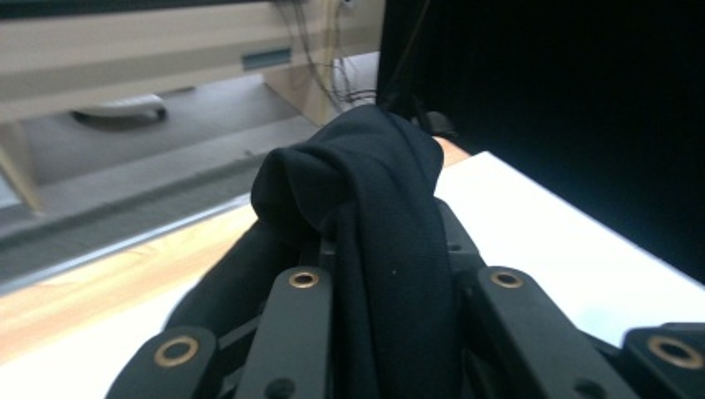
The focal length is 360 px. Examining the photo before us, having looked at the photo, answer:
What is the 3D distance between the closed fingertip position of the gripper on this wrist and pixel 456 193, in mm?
430

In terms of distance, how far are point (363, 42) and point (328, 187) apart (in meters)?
1.693

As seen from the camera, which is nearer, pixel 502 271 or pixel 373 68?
pixel 502 271

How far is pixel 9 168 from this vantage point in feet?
3.726

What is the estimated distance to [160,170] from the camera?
1.474 meters

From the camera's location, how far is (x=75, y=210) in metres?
1.274

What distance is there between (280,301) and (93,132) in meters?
1.976

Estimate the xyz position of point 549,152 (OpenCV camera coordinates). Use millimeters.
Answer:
(660, -161, 1203)

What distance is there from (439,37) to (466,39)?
0.100m

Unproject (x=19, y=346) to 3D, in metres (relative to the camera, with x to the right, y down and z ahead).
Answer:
(-0.302, 0.133, 0.325)

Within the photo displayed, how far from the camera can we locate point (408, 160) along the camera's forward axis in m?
0.094

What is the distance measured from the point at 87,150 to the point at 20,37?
2.086ft

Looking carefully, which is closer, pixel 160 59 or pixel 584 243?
pixel 584 243

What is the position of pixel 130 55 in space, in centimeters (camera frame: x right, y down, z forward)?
(-71.6, -46.6, 115.5)

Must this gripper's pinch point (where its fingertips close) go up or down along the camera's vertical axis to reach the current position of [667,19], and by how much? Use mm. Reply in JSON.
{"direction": "up", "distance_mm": 426}

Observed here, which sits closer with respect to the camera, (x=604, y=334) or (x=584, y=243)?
(x=604, y=334)

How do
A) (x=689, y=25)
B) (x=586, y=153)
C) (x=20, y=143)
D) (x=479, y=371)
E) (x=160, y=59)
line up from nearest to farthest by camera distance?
(x=479, y=371) → (x=689, y=25) → (x=586, y=153) → (x=160, y=59) → (x=20, y=143)

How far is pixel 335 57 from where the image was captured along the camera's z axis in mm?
1590

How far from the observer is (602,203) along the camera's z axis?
108.7cm

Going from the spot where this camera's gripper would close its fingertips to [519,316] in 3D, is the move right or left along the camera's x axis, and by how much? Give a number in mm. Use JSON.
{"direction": "right", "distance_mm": 18}

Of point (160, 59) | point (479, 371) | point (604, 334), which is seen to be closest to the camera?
point (479, 371)

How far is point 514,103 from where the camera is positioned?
127.1cm

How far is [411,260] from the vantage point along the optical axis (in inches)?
2.98

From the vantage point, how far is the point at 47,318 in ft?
1.137

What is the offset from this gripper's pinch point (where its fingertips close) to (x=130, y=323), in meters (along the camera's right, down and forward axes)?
(-0.216, 0.107, 0.219)

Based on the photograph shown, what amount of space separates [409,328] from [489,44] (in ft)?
4.627

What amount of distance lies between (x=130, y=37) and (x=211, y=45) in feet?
0.837
